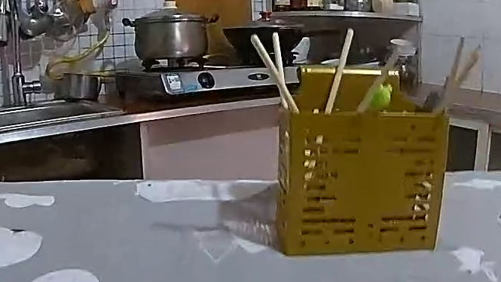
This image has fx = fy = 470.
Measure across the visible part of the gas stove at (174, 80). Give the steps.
True size ≈ 54.1 cm
Opposite edges: (114, 79), (274, 82)
Apparent size = √((274 − 114)² + (82 − 79)²) = 160 px
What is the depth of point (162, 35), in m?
1.432
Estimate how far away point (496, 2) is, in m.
1.557
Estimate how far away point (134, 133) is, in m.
1.254
